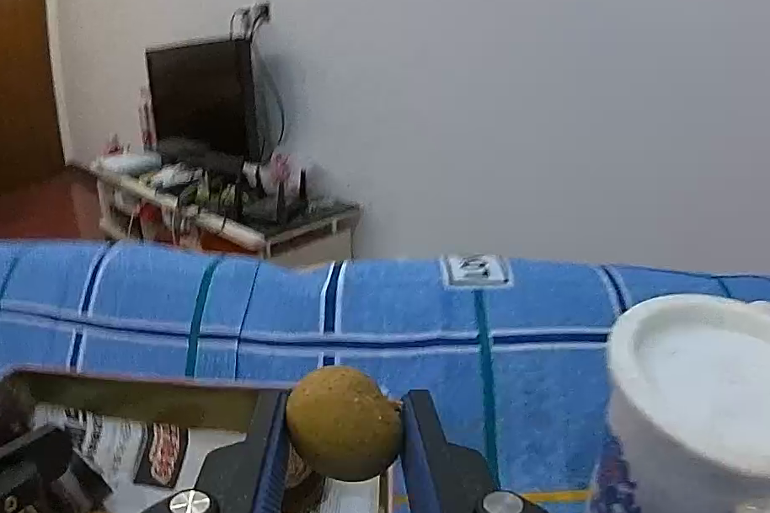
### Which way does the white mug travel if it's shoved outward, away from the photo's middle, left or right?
right

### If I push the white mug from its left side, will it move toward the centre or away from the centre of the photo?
away from the centre

